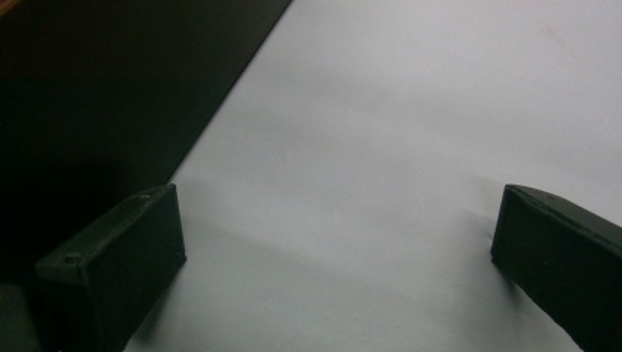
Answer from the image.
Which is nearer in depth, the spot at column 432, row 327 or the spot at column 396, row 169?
spot at column 432, row 327

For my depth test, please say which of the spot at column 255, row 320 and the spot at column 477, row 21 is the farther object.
spot at column 477, row 21

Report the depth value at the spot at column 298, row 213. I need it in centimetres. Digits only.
9.4

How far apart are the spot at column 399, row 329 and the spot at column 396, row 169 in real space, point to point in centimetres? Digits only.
4.6

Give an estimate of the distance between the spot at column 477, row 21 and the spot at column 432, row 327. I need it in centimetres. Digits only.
11.9

